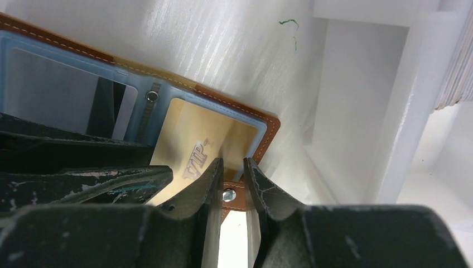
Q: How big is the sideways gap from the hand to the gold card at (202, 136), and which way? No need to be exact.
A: Maybe 2 centimeters left.
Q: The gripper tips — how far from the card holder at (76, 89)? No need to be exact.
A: I'd put it at 9 centimeters.
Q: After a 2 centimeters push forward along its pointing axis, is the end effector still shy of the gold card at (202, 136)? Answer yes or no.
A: no
